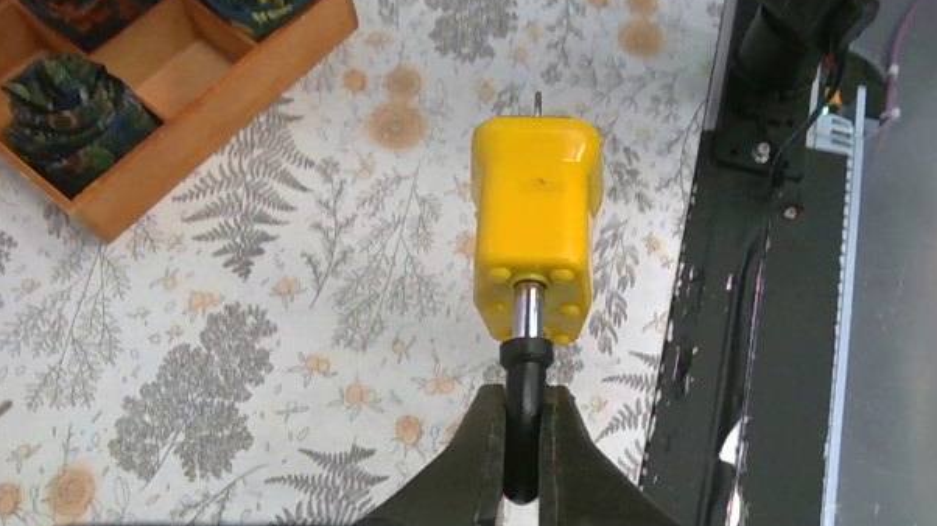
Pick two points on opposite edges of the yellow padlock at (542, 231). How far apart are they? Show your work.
Physical size ≈ 2.3 cm
Endpoints: (477, 231), (590, 231)
Apparent size = 590 - 477 = 113 px
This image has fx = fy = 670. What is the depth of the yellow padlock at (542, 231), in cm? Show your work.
Depth = focal length · physical size / apparent size = 670 · 2.3 / 113 = 13.6 cm
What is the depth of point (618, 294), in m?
0.483
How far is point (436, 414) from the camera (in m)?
0.446
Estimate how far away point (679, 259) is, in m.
0.496
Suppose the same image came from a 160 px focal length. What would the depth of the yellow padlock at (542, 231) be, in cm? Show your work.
Depth = focal length · physical size / apparent size = 160 · 2.3 / 113 = 3.3 cm
